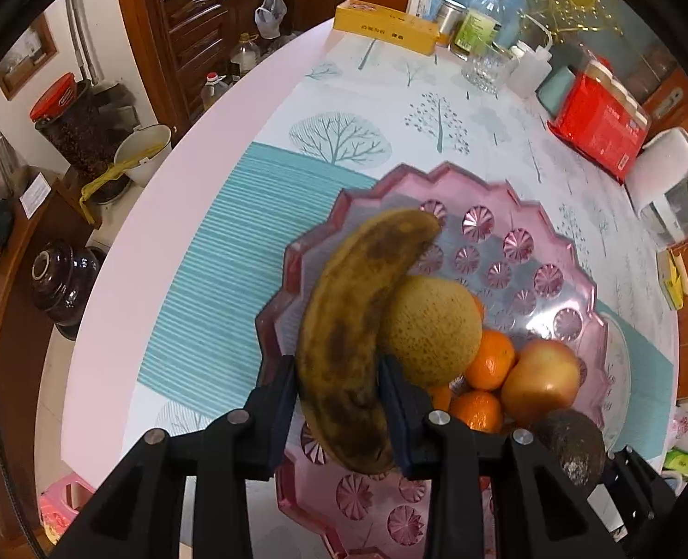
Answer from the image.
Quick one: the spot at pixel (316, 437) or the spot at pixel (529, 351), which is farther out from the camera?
The spot at pixel (529, 351)
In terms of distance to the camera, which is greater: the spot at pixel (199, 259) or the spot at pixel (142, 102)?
The spot at pixel (142, 102)
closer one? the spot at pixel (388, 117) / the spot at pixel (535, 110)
The spot at pixel (388, 117)
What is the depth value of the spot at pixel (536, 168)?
About 12.5 in
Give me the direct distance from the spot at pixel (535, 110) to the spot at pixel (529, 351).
About 20.9 in
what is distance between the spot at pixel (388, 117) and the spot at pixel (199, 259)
About 9.8 in
